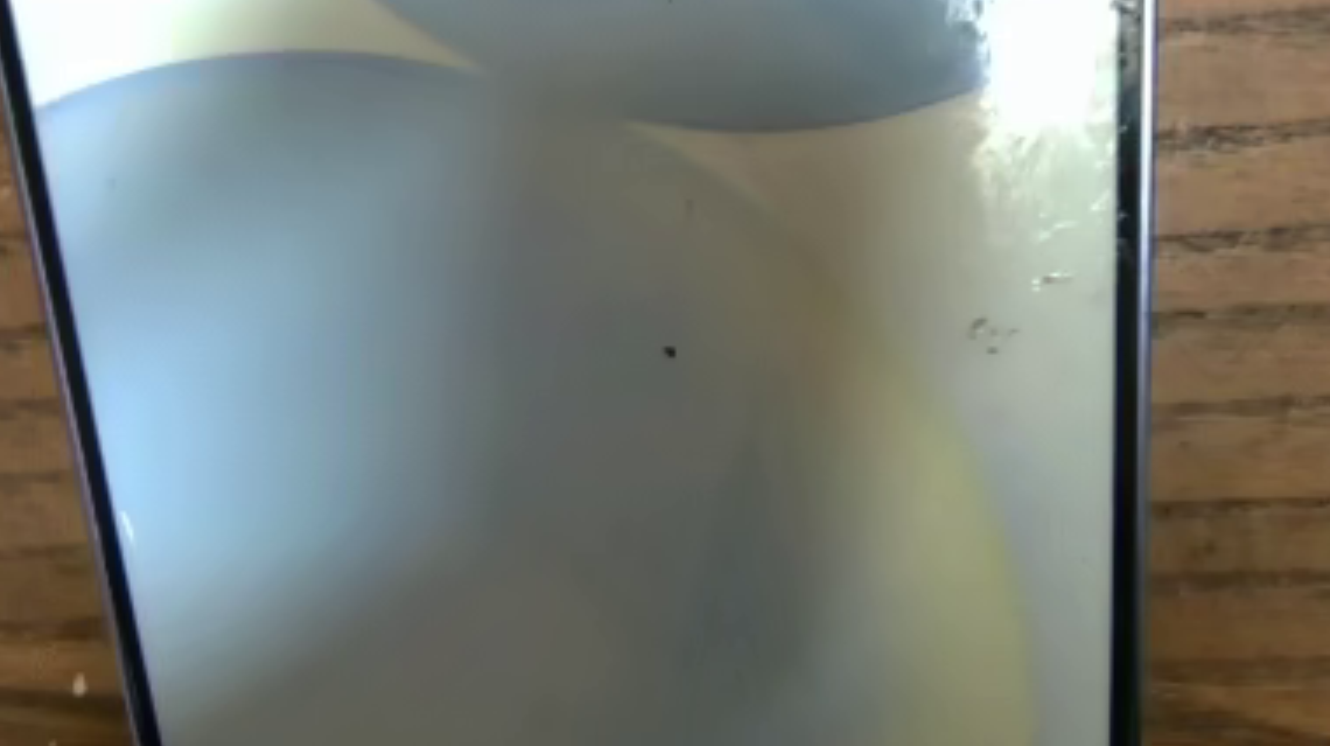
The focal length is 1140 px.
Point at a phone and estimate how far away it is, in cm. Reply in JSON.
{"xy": [593, 394], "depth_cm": 8.5}
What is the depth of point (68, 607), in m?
0.092
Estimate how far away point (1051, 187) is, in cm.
8.2
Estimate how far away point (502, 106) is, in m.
0.080
